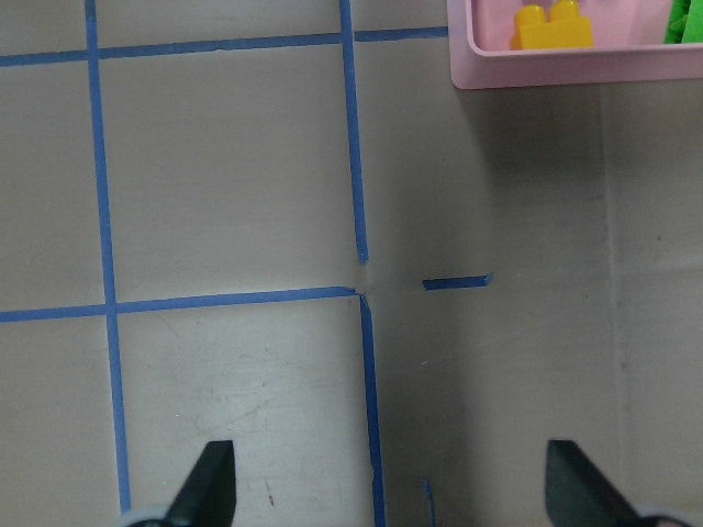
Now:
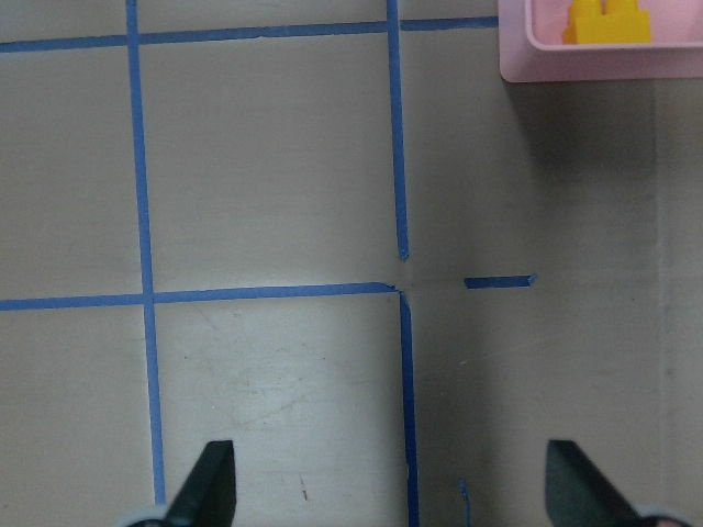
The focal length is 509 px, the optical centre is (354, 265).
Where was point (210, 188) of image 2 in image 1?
[171, 197]
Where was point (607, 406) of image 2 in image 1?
[566, 402]
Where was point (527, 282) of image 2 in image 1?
[483, 282]
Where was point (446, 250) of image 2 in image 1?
[404, 253]
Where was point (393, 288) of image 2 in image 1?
[354, 291]
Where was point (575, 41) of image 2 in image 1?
[520, 47]
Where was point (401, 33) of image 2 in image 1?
[355, 44]
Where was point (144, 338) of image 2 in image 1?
[107, 348]
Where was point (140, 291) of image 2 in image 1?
[102, 302]
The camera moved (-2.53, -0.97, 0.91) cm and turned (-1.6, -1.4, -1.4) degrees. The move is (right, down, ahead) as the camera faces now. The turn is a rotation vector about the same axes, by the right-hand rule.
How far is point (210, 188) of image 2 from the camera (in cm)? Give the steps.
Same point in image 1: (171, 197)
Lens distortion: small
With the camera's turn undone = (171, 197) rotated by (1.6, 1.4, 1.4) degrees = (186, 179)
Shift in x = 186 - 210 = -24 px
Pixels from centre = 186 - 354 = -168 px
Depth = (focal length * move right - pixels from centre * move ahead) / shift = (509 * (-2.53) - (-168) * 0.91) / (-24) = (-1287.77 - (-152.88)) / (-24) = -1134.89 / (-24) = 47.3 cm
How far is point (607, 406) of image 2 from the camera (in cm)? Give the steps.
Same point in image 1: (566, 402)
Lens distortion: small
With the camera's turn undone = (566, 402) rotated by (1.6, 1.4, 1.4) degrees = (576, 394)
Shift in x = 576 - 607 = -31 px
Pixels from centre = 576 - 354 = 222 px
Depth = (focal length * move right - pixels from centre * move ahead) / shift = (509 * (-2.53) - 222 * 0.91) / (-31) = (-1287.77 - 202.02) / (-31) = -1489.79 / (-31) = 48.1 cm
